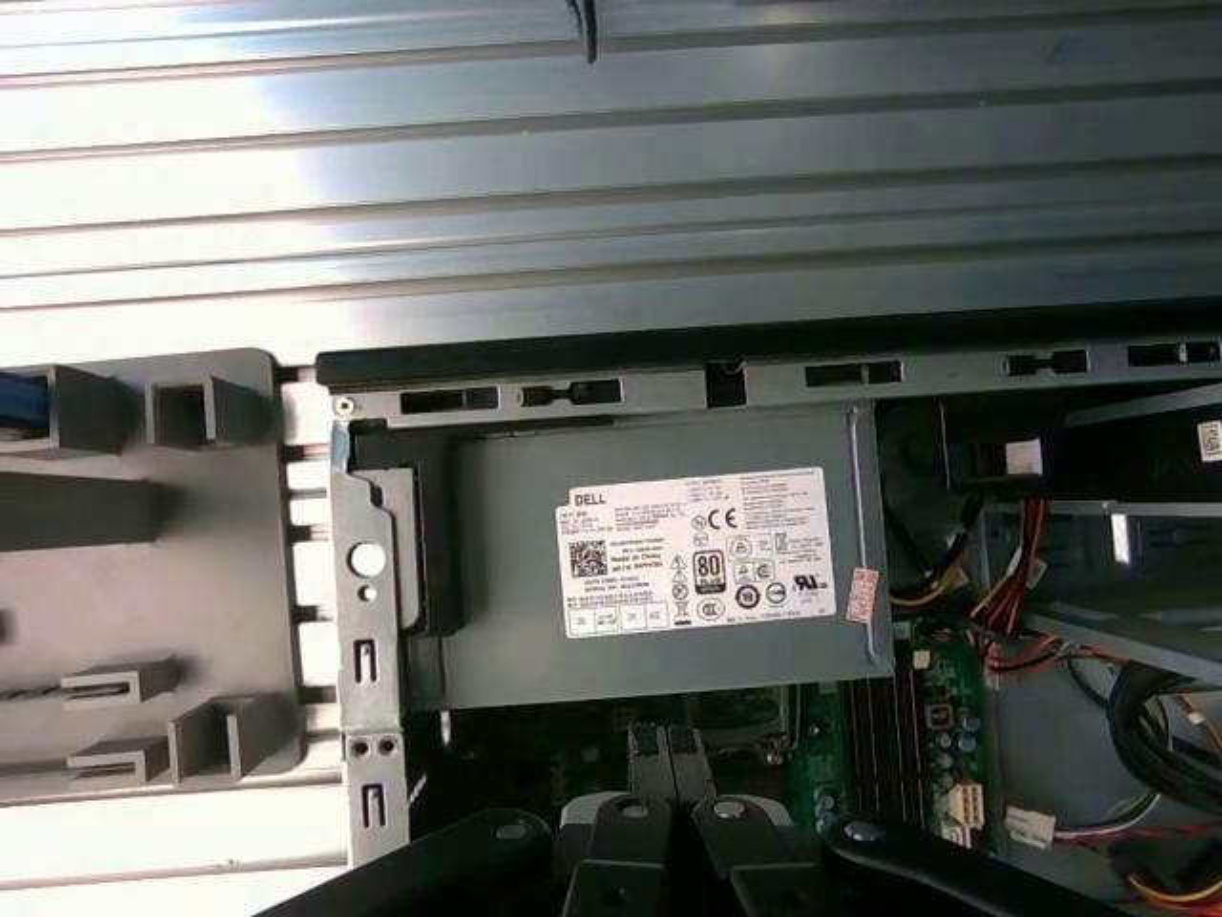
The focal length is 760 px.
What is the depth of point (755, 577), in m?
0.215
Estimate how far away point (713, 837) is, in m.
0.105
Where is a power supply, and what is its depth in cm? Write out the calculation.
Position in the image: (669, 554)
Opposite edges: (462, 569), (873, 539)
Apparent size = √((873 - 462)² + (569 - 539)²) = 412 px
Physical size ≈ 11.8 cm
Depth = focal length · physical size / apparent size = 760 · 11.8 / 412 = 21.8 cm
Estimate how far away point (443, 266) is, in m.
0.380
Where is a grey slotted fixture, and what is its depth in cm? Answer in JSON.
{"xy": [134, 574], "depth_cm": 36.5}
